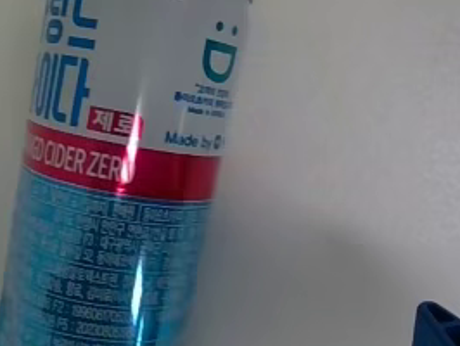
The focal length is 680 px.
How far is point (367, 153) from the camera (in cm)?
16.9
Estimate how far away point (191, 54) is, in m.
0.155
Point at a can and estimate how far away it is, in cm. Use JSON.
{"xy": [134, 89], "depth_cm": 15.3}
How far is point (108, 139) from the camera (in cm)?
15.4
